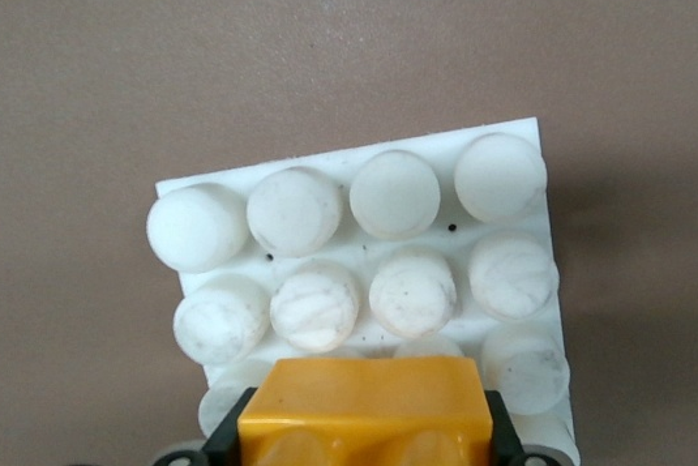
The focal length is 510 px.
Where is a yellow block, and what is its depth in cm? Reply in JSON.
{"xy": [365, 431], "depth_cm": 11.0}
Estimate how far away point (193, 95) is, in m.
0.163
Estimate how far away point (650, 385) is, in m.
0.182
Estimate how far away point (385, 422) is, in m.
0.111
